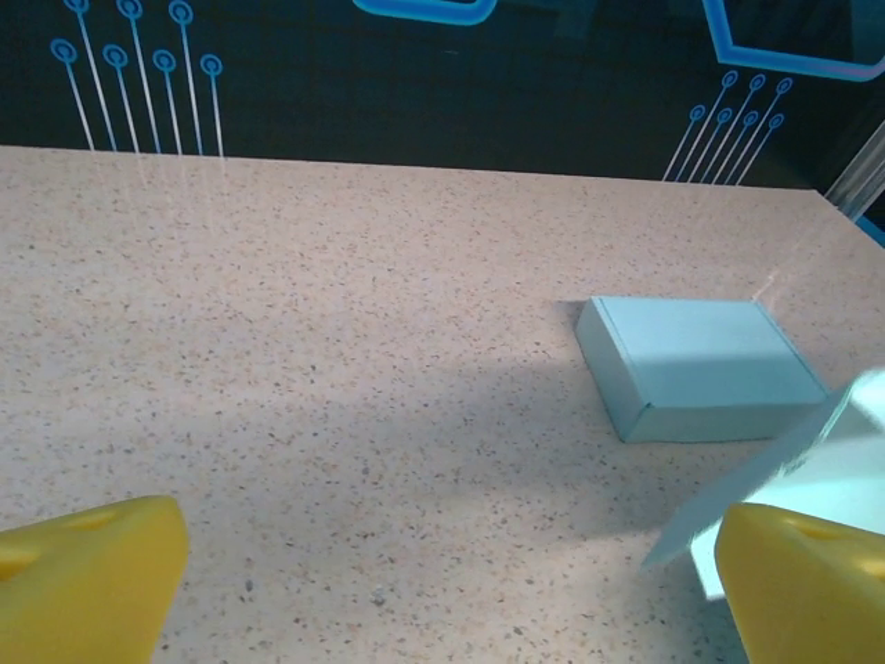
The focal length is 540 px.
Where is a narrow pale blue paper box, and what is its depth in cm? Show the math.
Location: (686, 370)
Edges: (589, 369), (809, 369)
Apparent size = 809 - 589 = 220 px
Physical size ≈ 15.9 cm
Distance = focal length · physical size / apparent size = 540 · 15.9 / 220 = 39.0 cm
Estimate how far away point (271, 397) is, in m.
0.341
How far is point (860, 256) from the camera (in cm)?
61.3
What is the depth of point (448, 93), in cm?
52.1
